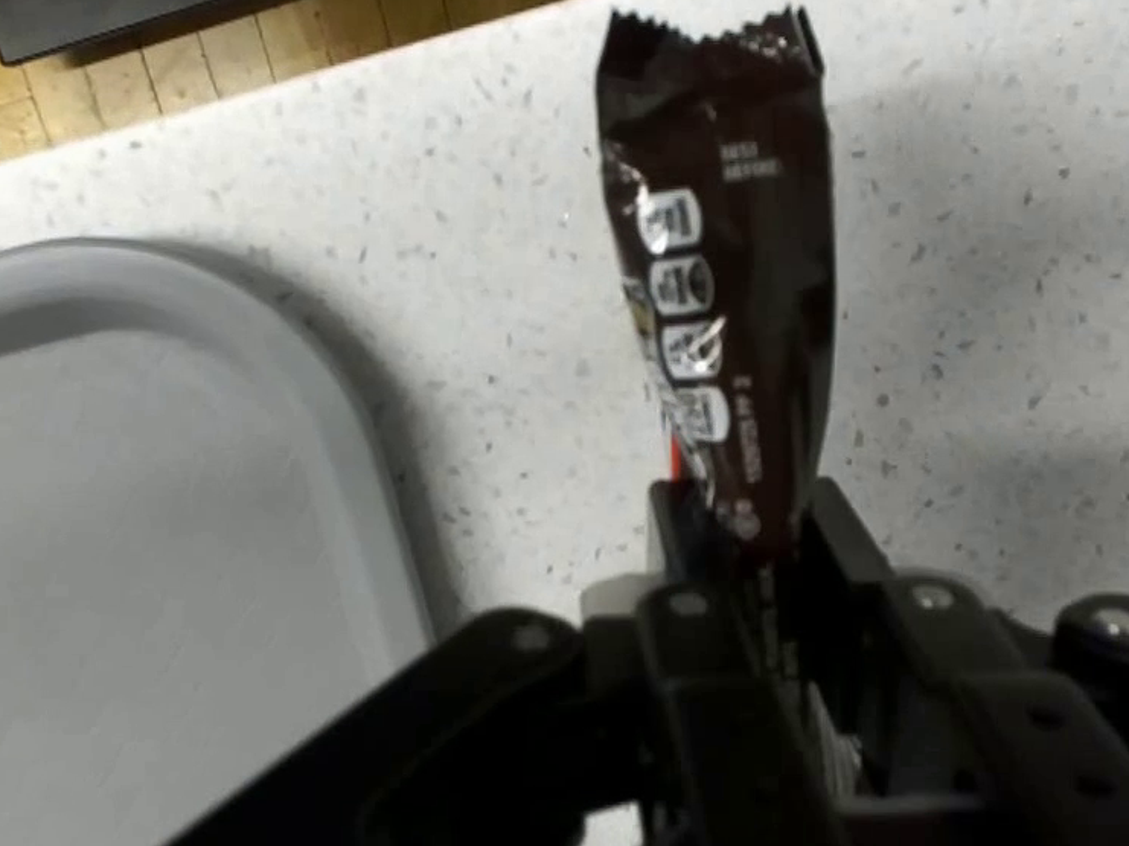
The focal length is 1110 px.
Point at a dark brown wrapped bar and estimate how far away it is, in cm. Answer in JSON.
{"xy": [726, 247], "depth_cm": 13.2}
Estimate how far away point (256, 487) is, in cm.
24.2
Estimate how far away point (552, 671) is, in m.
0.116
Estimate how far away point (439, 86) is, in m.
0.220
